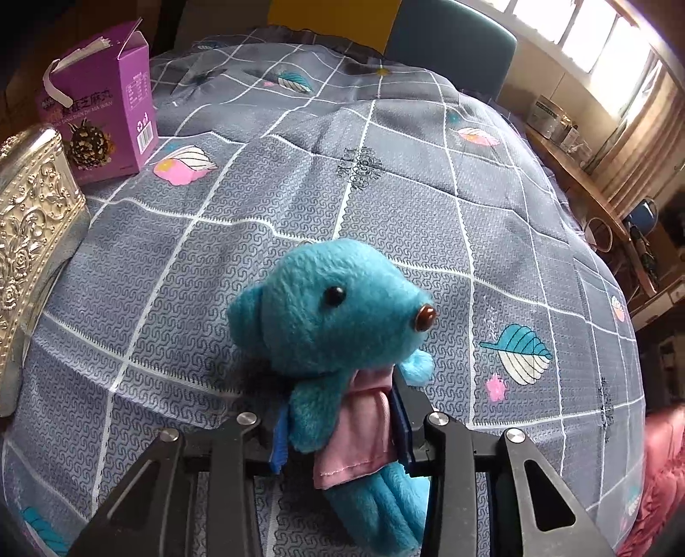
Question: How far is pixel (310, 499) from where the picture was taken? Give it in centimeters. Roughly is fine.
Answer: About 10 centimeters.

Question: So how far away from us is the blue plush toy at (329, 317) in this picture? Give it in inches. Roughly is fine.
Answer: About 3 inches.

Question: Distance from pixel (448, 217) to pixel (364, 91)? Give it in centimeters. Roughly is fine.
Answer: About 33 centimeters.

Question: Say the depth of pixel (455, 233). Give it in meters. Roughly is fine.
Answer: About 0.21 meters.

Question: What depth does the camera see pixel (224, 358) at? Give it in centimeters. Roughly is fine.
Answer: About 12 centimeters.

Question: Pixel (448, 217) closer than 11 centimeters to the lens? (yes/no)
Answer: No.

